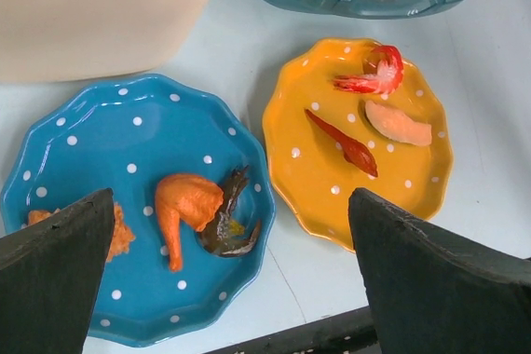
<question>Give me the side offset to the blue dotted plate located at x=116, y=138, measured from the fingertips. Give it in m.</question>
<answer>0.091 m to the left.</answer>
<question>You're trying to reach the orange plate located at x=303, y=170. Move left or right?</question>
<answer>Right.</answer>
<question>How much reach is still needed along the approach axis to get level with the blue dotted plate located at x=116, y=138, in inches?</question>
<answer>Around 5.0 in.</answer>
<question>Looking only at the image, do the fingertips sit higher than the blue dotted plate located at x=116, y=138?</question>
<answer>No.</answer>
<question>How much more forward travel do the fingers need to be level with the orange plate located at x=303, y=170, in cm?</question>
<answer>Around 13.3 cm.</answer>
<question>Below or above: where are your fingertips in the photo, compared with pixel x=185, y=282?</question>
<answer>Above.</answer>
